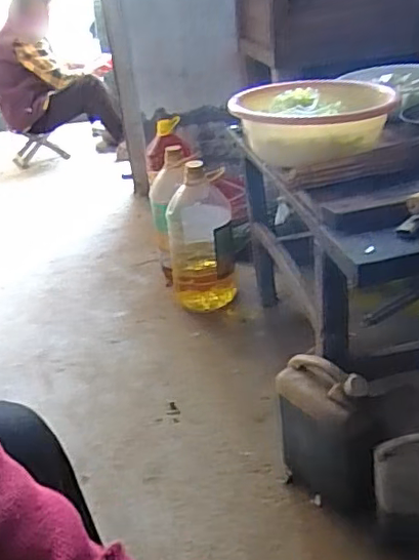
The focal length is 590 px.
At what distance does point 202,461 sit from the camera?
1088 mm

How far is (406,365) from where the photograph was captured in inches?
41.00

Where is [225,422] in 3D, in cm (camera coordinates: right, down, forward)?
(3.0, 26.7, 116.0)

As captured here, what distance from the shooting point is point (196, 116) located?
2228 mm

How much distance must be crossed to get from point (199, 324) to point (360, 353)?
49.8cm

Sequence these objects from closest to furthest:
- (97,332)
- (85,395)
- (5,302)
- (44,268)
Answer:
(85,395) < (97,332) < (5,302) < (44,268)

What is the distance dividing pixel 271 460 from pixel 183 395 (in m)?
0.262

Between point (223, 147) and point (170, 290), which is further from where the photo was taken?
point (223, 147)

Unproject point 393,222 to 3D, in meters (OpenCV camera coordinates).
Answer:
(0.259, -0.082, 0.843)

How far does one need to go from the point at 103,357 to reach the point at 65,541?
3.815 ft

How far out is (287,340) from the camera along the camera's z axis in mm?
1326

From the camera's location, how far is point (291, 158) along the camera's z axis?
1.084 meters

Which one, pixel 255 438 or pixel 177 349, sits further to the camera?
pixel 177 349

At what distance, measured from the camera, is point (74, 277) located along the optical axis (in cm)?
181.3

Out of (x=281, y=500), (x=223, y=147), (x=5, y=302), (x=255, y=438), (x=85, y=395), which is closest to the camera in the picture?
(x=281, y=500)

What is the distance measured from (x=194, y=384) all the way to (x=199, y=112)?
1262mm

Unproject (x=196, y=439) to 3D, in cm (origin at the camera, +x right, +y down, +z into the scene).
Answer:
(-2.6, 29.4, 113.9)

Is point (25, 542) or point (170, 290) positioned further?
point (170, 290)

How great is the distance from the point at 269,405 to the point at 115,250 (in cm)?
96.4

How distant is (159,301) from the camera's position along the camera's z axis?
1.610m

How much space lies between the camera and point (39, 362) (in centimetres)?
139.9

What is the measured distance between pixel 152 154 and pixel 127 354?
90.1cm

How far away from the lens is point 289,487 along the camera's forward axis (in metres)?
1.007
